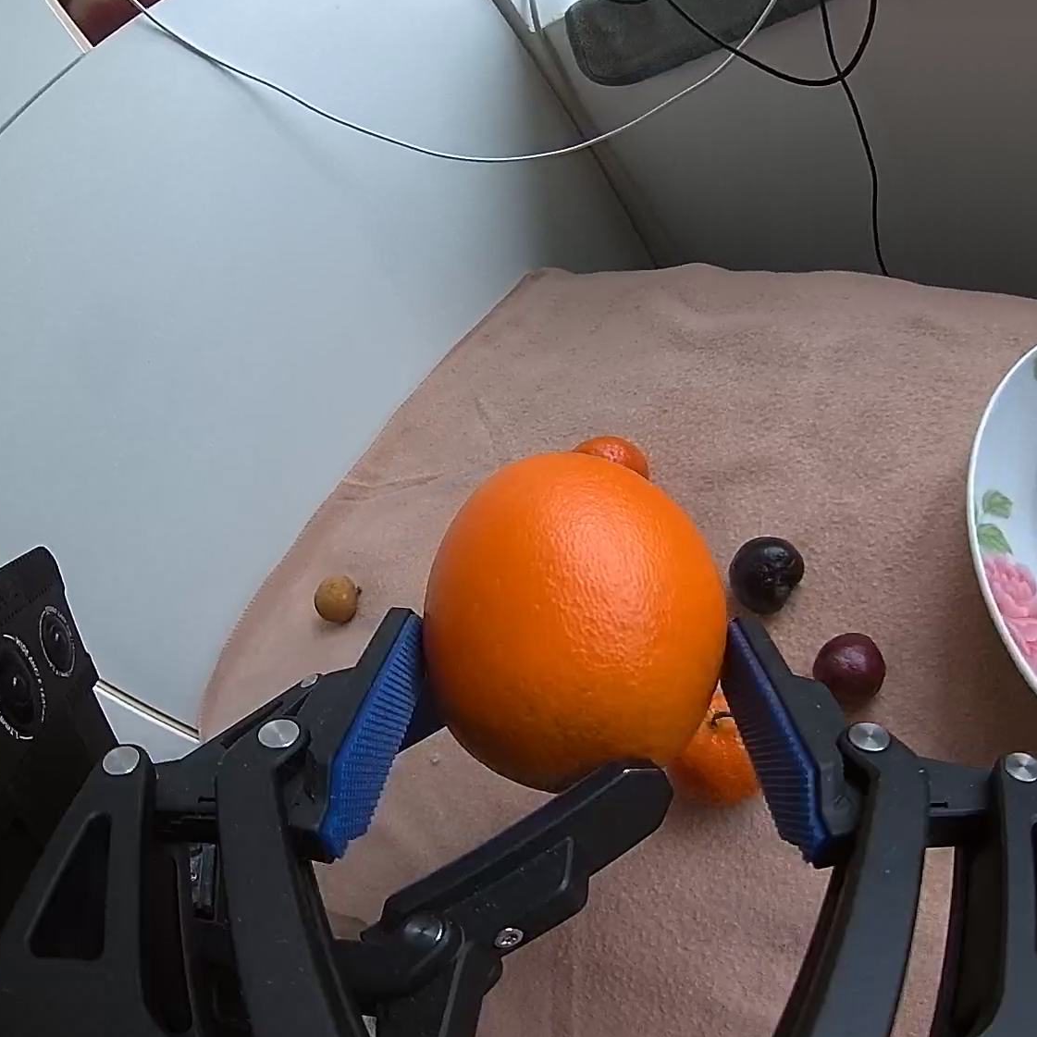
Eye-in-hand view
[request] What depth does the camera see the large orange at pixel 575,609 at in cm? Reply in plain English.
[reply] It's 9.0cm away.
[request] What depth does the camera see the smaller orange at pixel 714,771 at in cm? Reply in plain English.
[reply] It's 14.3cm away.
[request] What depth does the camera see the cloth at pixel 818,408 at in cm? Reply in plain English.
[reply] It's 23.7cm away.
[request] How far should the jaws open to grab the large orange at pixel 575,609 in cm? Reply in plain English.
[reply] About 5.7cm across.
